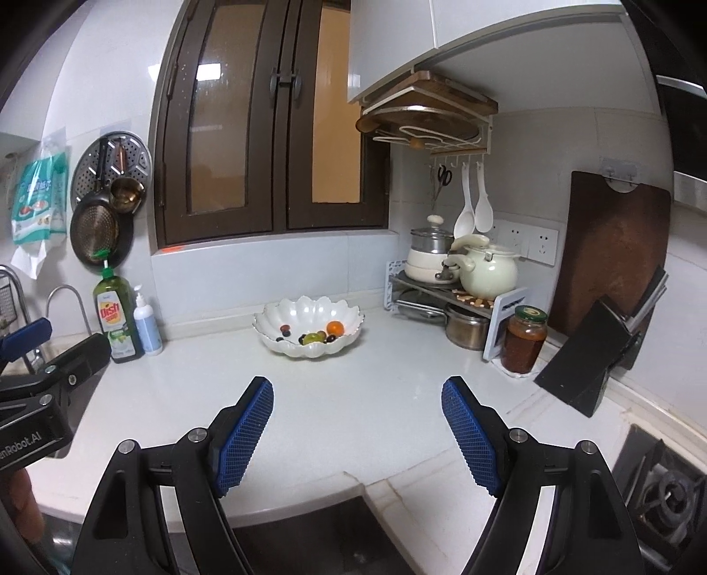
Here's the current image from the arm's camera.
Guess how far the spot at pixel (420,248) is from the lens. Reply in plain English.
The z-distance from the camera to the spot at pixel (420,248) is 0.748 meters.
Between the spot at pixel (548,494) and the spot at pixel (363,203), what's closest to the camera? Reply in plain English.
Weighing the spot at pixel (548,494) against the spot at pixel (363,203) for camera distance, the nearer is the spot at pixel (548,494).
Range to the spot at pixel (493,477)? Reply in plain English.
The range from the camera to the spot at pixel (493,477) is 0.061 meters.
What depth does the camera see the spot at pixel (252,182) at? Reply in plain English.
The estimated depth of the spot at pixel (252,182) from the camera is 0.699 meters.
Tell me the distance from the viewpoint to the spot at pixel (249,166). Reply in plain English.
The distance from the camera to the spot at pixel (249,166) is 0.679 meters.
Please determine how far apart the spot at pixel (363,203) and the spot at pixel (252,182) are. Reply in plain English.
Measured point to point, the spot at pixel (363,203) and the spot at pixel (252,182) are 0.371 meters apart.
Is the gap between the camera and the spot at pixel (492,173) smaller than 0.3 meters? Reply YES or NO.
NO
